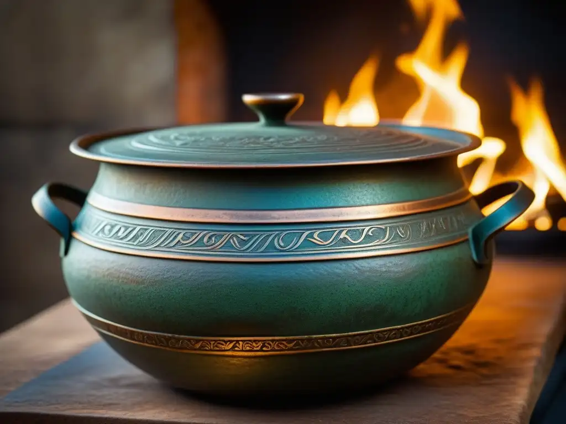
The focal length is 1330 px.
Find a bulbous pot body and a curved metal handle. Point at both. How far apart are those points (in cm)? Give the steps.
Bulbous pot body: pixel (277, 258), depth ≈ 82.2 cm
Curved metal handle: pixel (498, 215), depth ≈ 88.5 cm
Gap in the image plane ≈ 14.9 cm
Depth gap = 88.5 − 82.2 = 6.3 cm
Distance = √(gap in the image plane² + depth gap²) = √(14.9² + 6.3²) = 16.2 cm
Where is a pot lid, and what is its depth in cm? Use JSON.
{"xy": [272, 141], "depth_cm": 88.9}
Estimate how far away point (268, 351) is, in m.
0.838
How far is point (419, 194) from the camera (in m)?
0.867
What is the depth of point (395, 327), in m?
0.852
